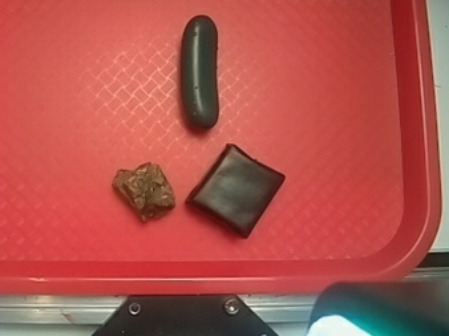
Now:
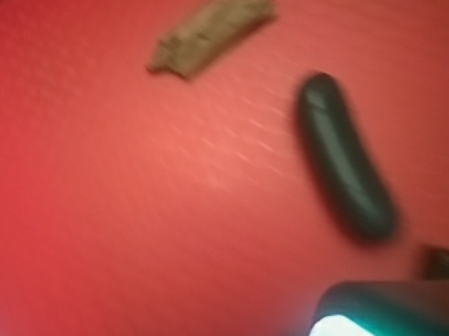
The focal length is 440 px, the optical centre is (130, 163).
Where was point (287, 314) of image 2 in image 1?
[129, 160]
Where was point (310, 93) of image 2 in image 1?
[196, 25]
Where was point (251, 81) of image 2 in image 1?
[167, 10]
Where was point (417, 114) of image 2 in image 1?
[258, 71]
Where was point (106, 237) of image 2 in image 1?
[31, 71]
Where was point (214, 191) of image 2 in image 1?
[114, 68]
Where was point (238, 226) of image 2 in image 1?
[121, 95]
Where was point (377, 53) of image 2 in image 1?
[250, 25]
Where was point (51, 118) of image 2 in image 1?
out of view
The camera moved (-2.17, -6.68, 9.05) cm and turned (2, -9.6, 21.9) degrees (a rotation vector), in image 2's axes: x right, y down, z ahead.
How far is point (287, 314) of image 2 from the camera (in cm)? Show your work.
Same point in image 1: (129, 160)
Lens distortion: small
Corrected for the turn = (129, 160) rotated by (-2, 9.6, -21.9) degrees = (203, 162)
Parallax in y = 162 - 314 = -152 px
Pixels from centre = 162 - 163 = -1 px
Depth = (focal length * move down - pixels from centre * move ahead) / parallax = (440 * (-6.68) - (-1) * 9.05) / (-152) = (-2939.2 - (-9.05)) / (-152) = -2930.15 / (-152) = 19.3 cm
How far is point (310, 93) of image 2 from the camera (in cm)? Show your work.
Same point in image 1: (196, 25)
Lens distortion: small
Corrected for the turn = (196, 25) rotated by (-2, 9.6, -21.9) degrees = (215, 9)
Parallax in x = 215 - 310 = -95 px
Pixels from centre = 215 - 130 = 85 px
Depth = (focal length * move right - pixels from centre * move ahead) / parallax = (440 * (-2.17) - 85 * 9.05) / (-95) = (-954.8 - 769.25) / (-95) = -1724.05 / (-95) = 18.1 cm
